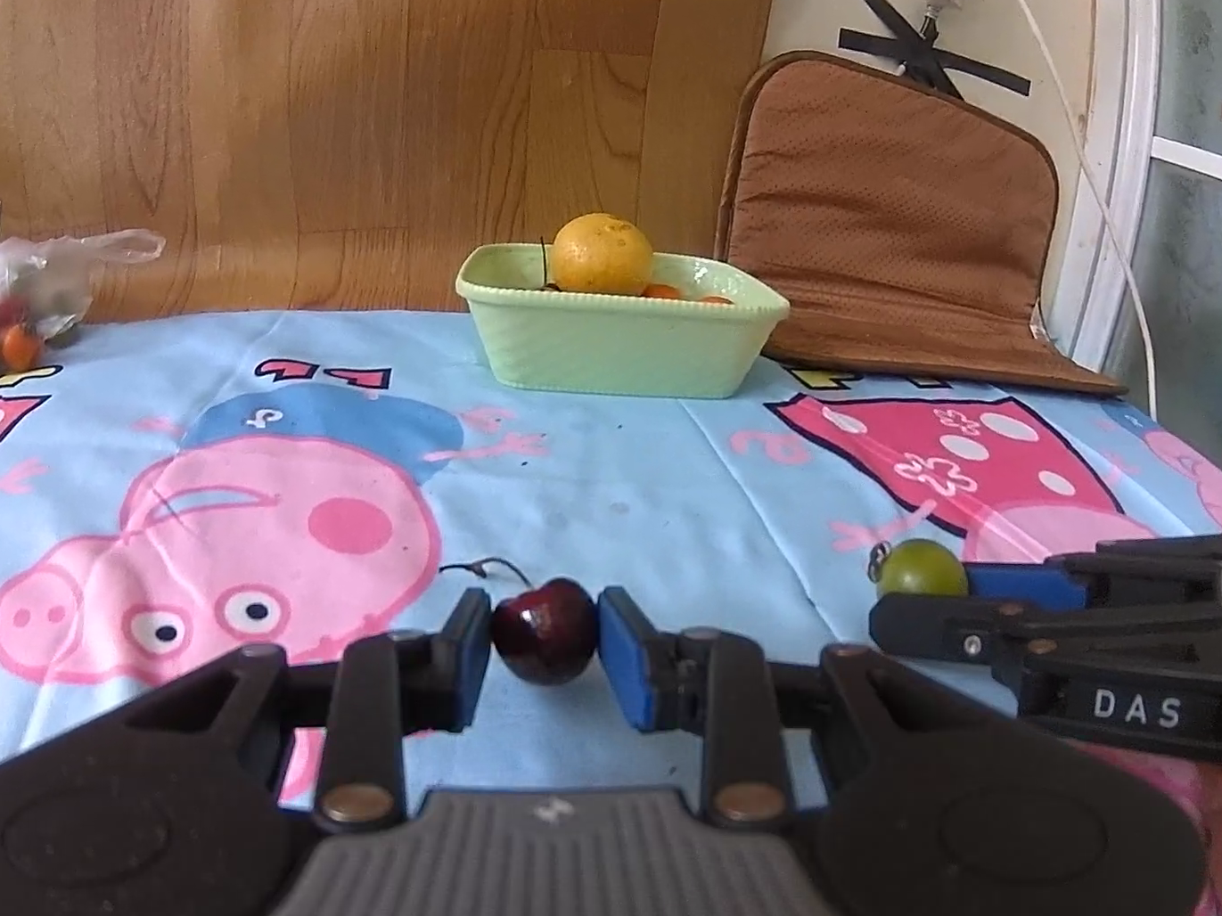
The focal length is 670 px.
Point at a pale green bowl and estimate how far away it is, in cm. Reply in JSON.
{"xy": [553, 341], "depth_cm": 32.2}
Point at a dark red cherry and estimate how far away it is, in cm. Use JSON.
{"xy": [544, 631], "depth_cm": 13.9}
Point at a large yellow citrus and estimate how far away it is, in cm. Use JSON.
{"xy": [598, 253], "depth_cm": 40.1}
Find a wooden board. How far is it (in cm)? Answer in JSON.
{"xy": [336, 64], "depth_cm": 41.1}
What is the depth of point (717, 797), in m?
0.060
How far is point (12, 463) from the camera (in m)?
0.239
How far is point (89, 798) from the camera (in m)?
0.049
